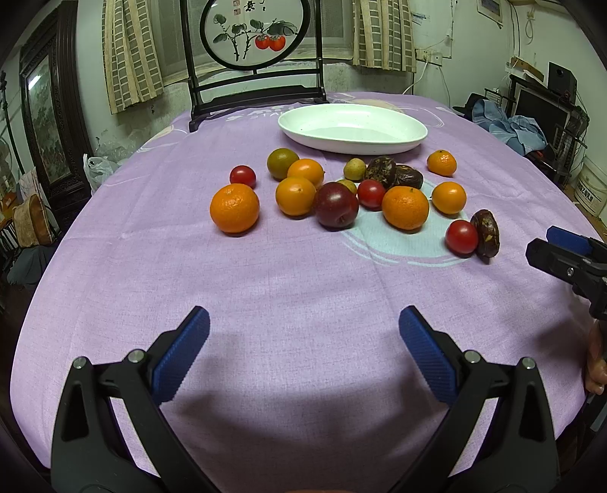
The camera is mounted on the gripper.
Measure how much further back the spot at pixel (446, 96) is relative to the dark red plum at (336, 204). Measure in millimetres. Number only.

851

Measure the straight-line distance from the white oval dish at (352, 146) to the purple tablecloth at (303, 273). Measure in millimetres. Number only.

183

So which is further, the spot at pixel (348, 274) or the white oval dish at (352, 146)?

white oval dish at (352, 146)

From the camera, how far is the spot at pixel (257, 128)? Measure in millimetres. Number only.

414

Give me the difference in range between the spot at pixel (472, 114) and the purple tablecloth at (303, 273), the first being farther. Measure in millimetres. Number only.

681

Quick one: the spot at pixel (194, 365) nearer the lens than the spot at pixel (248, 249)? Return a boolean.

true

Now find how far the dark red plum at (336, 204) is from the spot at pixel (472, 114). Measure in millimetres. Number only.

1267

Judge whether the spot at pixel (138, 162) lies more than 700 millimetres away from the camera. Return a boolean.

false

